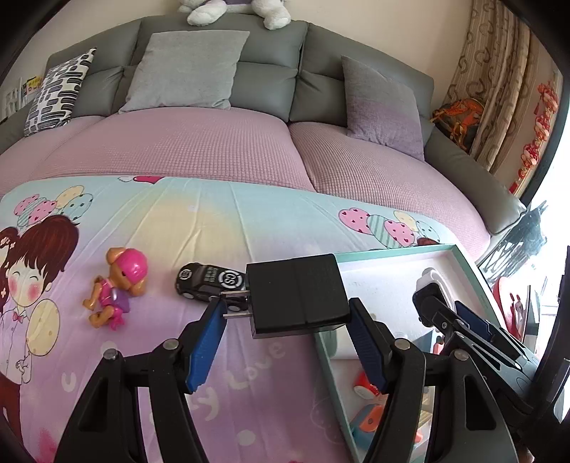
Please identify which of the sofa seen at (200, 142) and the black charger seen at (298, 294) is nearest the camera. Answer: black charger
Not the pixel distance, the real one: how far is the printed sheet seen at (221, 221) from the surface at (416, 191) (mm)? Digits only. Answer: 499
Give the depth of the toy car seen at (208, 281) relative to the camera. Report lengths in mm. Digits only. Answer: 171
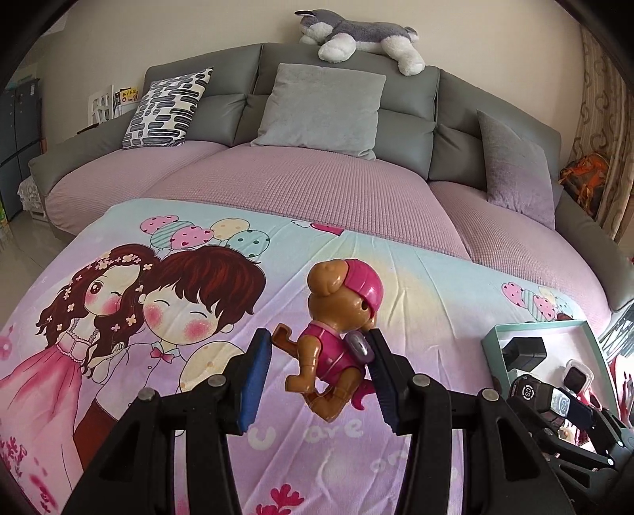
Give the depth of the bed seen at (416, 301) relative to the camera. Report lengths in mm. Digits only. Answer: 271
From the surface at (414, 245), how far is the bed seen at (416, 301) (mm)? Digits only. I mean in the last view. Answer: 159
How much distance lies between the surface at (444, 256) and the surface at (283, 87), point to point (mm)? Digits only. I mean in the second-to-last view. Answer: 810
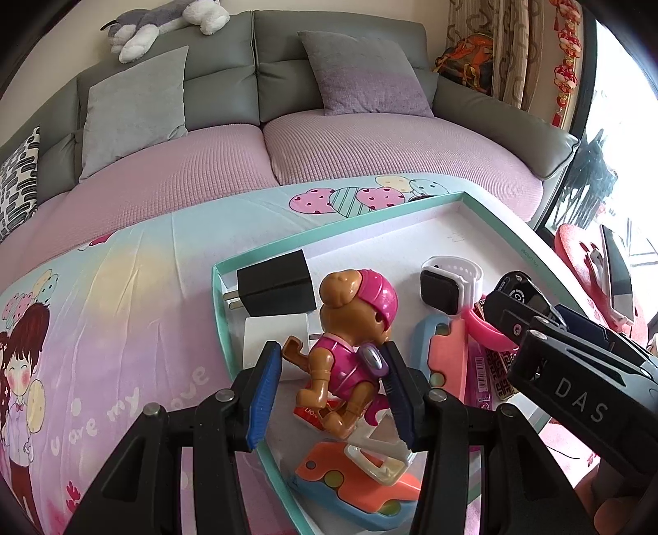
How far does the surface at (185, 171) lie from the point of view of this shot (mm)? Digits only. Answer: 390
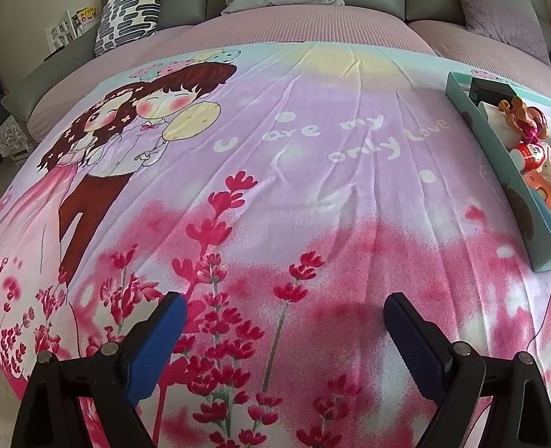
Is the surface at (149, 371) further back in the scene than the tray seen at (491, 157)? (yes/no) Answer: no
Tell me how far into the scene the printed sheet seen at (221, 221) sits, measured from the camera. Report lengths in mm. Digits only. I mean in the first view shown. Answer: 252
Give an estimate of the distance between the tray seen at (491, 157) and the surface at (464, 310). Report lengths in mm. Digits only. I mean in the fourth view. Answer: 144
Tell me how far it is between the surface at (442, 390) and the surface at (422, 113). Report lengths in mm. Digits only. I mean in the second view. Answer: 1037
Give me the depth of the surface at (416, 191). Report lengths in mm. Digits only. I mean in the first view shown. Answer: 488
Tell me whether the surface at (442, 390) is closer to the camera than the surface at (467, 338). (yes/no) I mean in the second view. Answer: yes
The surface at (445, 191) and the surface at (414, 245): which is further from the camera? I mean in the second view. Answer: surface at (445, 191)
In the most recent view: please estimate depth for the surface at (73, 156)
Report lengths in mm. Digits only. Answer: 253
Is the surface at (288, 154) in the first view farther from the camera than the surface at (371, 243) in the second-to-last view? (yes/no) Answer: yes
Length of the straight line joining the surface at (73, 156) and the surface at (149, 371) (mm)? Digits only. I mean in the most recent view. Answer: 317
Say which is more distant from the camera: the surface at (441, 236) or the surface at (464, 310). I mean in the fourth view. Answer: surface at (441, 236)
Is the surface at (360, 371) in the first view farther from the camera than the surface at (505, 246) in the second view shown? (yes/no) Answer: no
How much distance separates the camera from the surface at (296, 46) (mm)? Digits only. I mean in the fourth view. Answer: 329
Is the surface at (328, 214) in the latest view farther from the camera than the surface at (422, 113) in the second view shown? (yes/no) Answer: no
